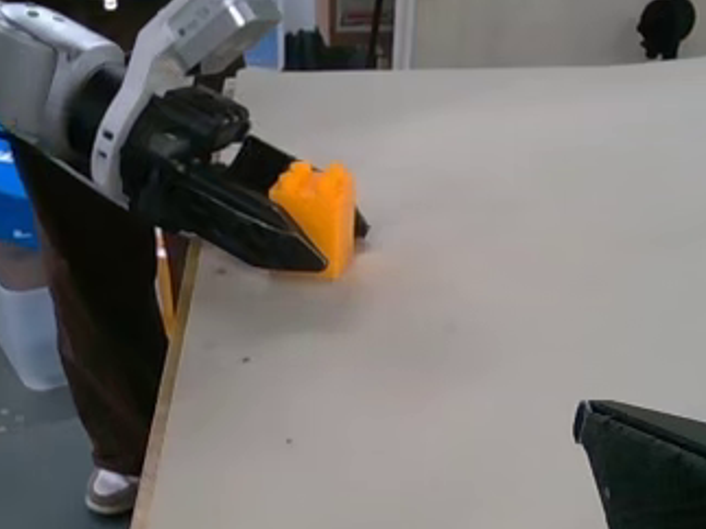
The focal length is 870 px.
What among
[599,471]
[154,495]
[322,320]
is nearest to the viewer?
[599,471]

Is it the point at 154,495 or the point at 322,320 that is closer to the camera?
the point at 154,495

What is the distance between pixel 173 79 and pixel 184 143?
3.6 cm

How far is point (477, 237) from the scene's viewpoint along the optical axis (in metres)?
0.426

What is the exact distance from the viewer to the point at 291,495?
0.830 feet

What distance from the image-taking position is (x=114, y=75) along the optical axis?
1.312ft

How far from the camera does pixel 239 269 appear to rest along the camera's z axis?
0.386 meters

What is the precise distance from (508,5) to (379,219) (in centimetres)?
81.6

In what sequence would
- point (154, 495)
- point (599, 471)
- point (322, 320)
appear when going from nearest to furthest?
point (599, 471), point (154, 495), point (322, 320)

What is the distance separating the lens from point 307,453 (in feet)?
0.891

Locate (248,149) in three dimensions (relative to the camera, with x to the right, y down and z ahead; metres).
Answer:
(-0.050, -0.053, 0.405)

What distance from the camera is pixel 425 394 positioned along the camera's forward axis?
0.304 m

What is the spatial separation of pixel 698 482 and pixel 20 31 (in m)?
0.377

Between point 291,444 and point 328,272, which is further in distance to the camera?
point 328,272

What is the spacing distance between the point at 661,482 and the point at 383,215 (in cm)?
36.5

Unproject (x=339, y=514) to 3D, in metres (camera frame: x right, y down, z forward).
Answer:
(-0.004, 0.072, 0.245)

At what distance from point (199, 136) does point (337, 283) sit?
0.086 metres

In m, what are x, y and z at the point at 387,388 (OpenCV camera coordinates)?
(0.012, 0.044, 0.307)

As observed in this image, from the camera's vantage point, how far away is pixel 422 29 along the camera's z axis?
1.196m

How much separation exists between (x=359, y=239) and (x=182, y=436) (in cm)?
16.8

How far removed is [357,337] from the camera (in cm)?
33.8

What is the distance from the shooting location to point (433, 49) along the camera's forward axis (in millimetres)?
1208

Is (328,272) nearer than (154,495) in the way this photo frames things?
No
